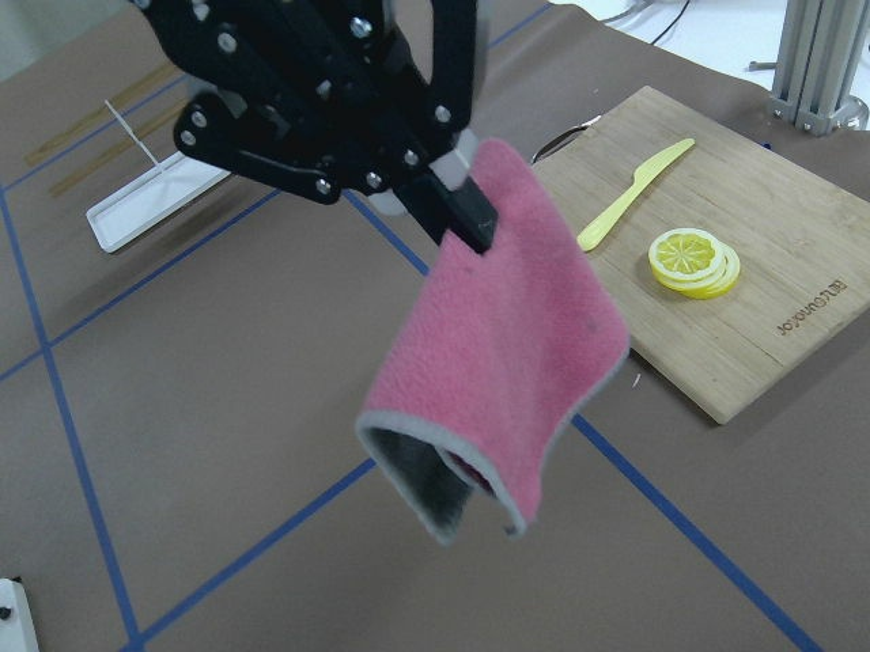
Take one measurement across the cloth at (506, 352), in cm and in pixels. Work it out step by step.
Physical size ≈ 13.9 cm
Endpoints: (427, 528), (565, 224)
Size in the image = √((565 − 427)² + (528 − 224)²) = 334 px
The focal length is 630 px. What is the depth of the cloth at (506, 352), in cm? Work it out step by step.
Distance from the camera = focal length × physical size / size in the image = 630 × 13.9 / 334 = 26.2 cm
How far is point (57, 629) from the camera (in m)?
0.539
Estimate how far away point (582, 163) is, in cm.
65.9
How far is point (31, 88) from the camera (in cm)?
117.3
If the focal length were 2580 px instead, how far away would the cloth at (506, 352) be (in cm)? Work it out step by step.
Distance from the camera = focal length × physical size / size in the image = 2580 × 13.9 / 334 = 107.4 cm
